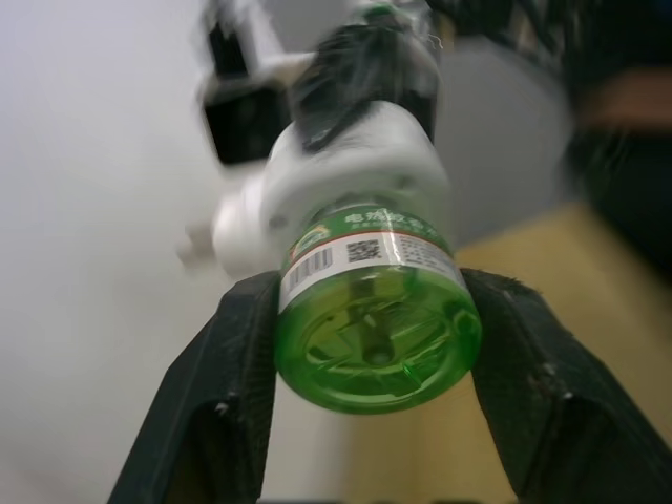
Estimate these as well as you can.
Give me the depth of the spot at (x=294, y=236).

approximately 10.9 centimetres

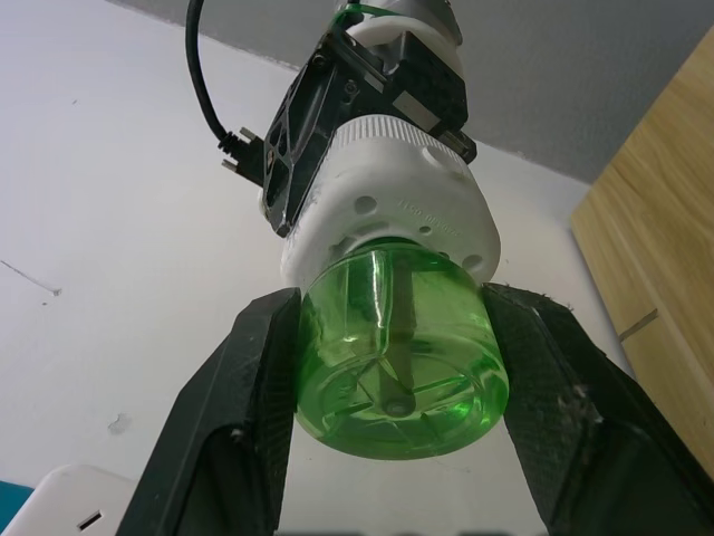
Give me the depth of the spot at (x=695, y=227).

approximately 34.9 centimetres

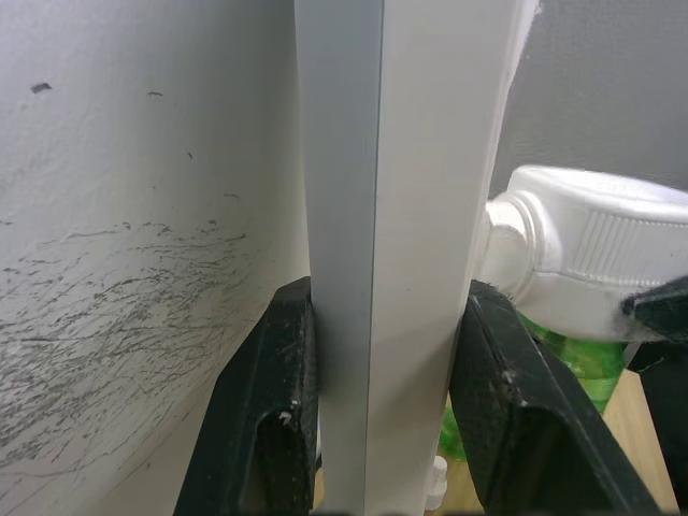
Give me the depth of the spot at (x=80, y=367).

approximately 9.2 centimetres

